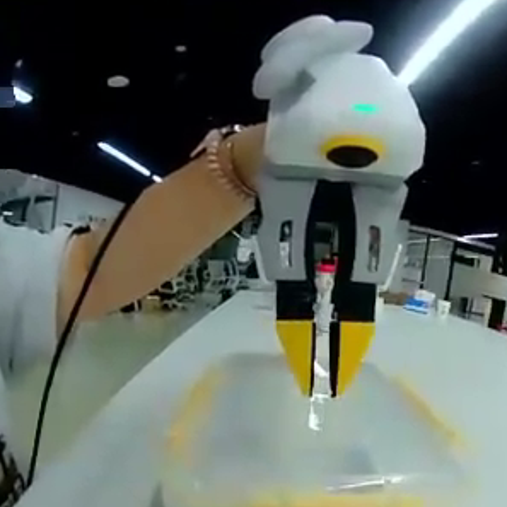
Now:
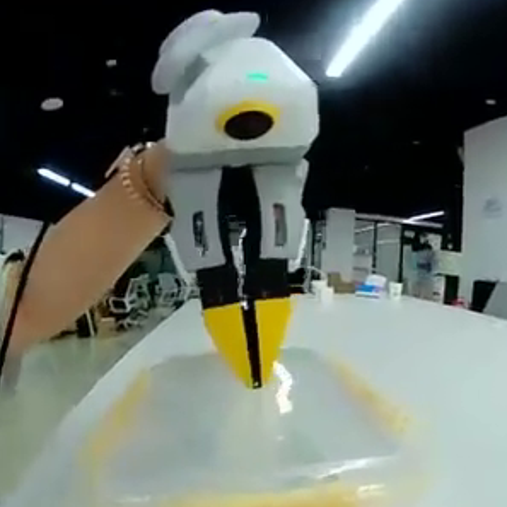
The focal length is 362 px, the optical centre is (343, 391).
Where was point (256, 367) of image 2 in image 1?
[334, 379]
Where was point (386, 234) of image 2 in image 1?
[437, 249]
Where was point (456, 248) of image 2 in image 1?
[506, 272]
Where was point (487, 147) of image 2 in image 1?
out of view
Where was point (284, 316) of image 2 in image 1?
[367, 338]
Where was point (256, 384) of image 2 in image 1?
[331, 394]
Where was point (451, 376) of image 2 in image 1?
[494, 404]
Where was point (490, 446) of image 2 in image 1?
out of view
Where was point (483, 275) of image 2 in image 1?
out of view
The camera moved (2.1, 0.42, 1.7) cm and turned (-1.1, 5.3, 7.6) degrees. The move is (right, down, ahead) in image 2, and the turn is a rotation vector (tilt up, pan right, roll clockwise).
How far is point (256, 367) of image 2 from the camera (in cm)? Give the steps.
Match in image 1: (334, 379)
Lens distortion: small
Corrected for the turn = (334, 379) rotated by (1.1, -5.3, -7.6) degrees = (298, 375)
Disparity in x = 298 − 256 = 42 px
Pixels from centre = 298 − 343 = -45 px
Depth = (focal length × move right − pixels from centre × move ahead) ÷ disparity = (362 × 2.1 − (-45) × 1.7) ÷ 42 = (760.2 − (-76.5)) ÷ 42 = 836.7 ÷ 42 = 19.9 cm
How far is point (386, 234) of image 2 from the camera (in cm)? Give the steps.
Match in image 1: (437, 249)
Lens distortion: too large to triangulate
Depth by eye ≈ 539.8 cm
